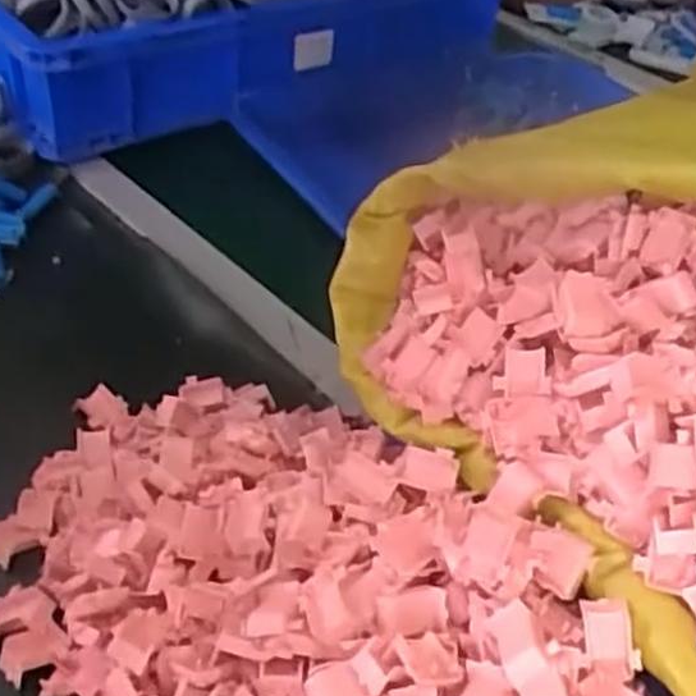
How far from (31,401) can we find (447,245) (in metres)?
0.34

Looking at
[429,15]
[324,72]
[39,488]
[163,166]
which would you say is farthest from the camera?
[429,15]

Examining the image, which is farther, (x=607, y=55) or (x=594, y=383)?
(x=607, y=55)

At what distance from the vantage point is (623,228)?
0.49 meters

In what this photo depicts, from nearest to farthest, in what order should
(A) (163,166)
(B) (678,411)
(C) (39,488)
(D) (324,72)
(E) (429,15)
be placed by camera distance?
(B) (678,411), (C) (39,488), (A) (163,166), (D) (324,72), (E) (429,15)

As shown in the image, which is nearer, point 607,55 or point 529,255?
point 529,255

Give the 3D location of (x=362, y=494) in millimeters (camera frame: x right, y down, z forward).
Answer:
(8, 78, 515)

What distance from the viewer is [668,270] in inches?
19.21

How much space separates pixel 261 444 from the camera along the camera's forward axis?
1.853ft

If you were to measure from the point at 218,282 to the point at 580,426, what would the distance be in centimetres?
40.7

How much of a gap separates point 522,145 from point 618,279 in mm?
91

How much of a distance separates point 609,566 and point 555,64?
2.981 feet

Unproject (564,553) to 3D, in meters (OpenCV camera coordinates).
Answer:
(0.103, 0.097, 0.456)

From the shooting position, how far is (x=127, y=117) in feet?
2.89

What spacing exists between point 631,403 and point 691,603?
0.299 ft

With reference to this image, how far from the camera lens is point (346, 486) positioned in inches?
20.31

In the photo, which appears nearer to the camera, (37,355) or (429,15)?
(37,355)

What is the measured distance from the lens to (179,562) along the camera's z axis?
0.52m

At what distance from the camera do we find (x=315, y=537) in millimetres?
504

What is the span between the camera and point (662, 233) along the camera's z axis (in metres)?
0.49

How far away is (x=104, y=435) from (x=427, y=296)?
24.3cm

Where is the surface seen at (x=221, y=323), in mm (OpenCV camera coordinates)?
(-98, -20, 747)

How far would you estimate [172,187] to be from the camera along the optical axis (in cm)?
90.1
